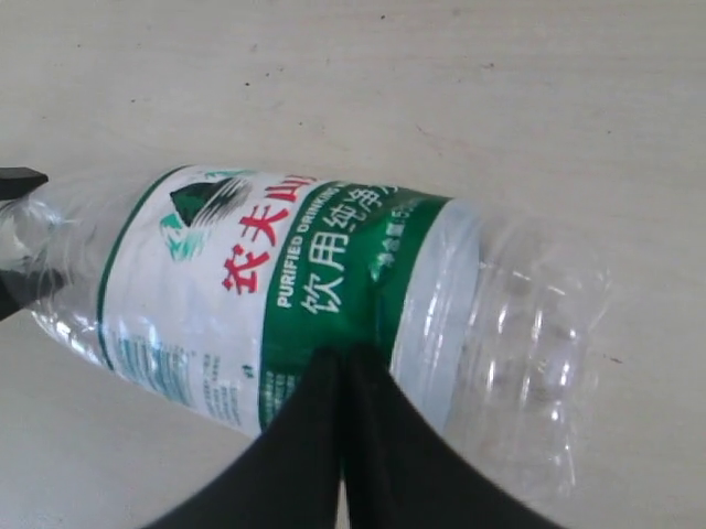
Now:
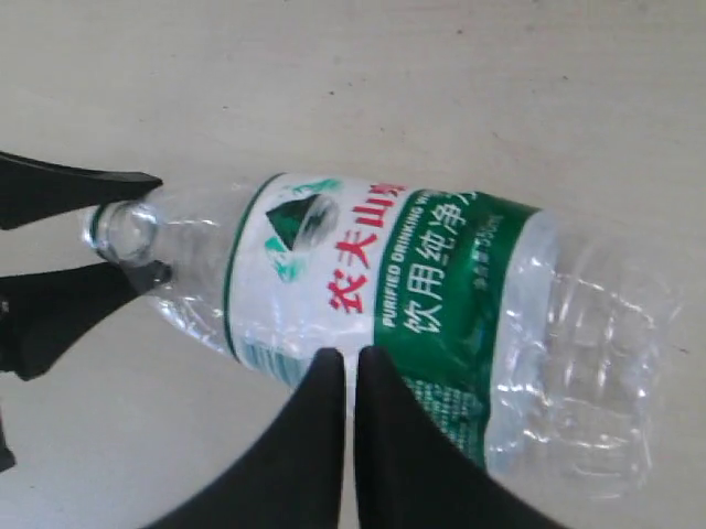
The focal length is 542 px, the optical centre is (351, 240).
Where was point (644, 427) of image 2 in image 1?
[572, 432]
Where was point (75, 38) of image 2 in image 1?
out of view
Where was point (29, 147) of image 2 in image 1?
out of view
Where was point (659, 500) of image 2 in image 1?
[590, 517]
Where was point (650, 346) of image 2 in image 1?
[575, 339]
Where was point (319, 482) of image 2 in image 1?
on the gripper
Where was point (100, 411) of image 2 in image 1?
out of view
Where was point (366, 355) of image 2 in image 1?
on the gripper
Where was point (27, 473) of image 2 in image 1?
out of view
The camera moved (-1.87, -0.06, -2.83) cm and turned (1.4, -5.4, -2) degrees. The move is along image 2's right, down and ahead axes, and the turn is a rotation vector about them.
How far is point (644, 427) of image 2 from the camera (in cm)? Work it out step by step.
In image 1: (572, 432)
Lens distortion: small
Without the rotation = (572, 432) rotated by (-1.4, 5.4, 2) degrees = (629, 465)
Parallax in y = 465 - 427 = 38 px
Pixels from centre = 465 - 240 = 225 px
Depth = (focal length · move down - pixels from centre · move ahead) / parallax = (542 · (-0.06) - 225 · (-2.83)) / 38 = (-32.52 - (-636.75)) / 38 = 604.23 / 38 = 15.9 cm
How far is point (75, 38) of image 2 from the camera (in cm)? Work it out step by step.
In image 1: out of view, so can't triangulate
Depth ≈ 34.9 cm
